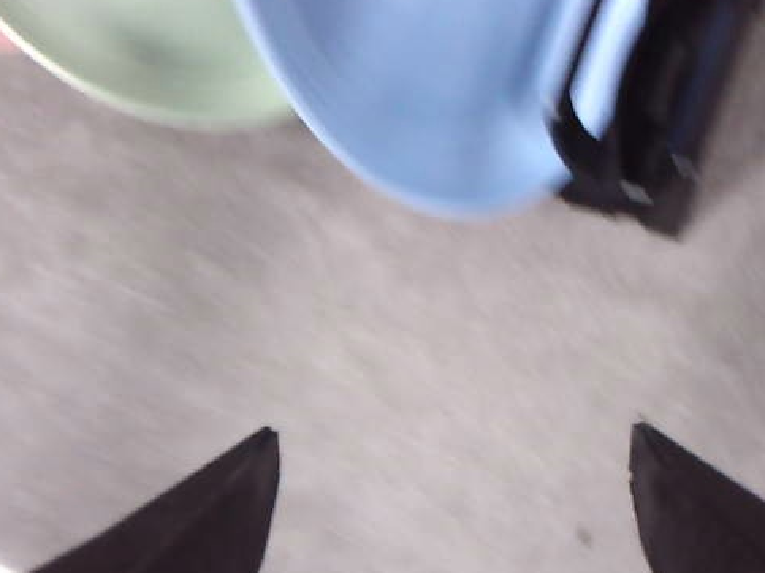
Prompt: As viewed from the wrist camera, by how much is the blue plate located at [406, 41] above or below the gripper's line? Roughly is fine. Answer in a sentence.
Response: To bring the jaws onto the blue plate located at [406, 41] vertically in the wrist view, the gripper should travel 6 cm up.

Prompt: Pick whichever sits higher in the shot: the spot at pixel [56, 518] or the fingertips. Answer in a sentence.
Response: The fingertips are higher in the shot.

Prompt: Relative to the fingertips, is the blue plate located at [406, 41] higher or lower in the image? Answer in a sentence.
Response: The blue plate located at [406, 41] is higher in the image.

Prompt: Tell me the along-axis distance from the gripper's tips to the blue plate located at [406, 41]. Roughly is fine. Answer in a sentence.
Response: The forward offset of the blue plate located at [406, 41] from the gripper's fingertips along the gripper's pointing direction is 20 cm.

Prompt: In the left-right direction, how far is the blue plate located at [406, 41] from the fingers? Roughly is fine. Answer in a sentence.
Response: The side-to-side move that centers the gripper on the blue plate located at [406, 41] is 2 cm to the left.

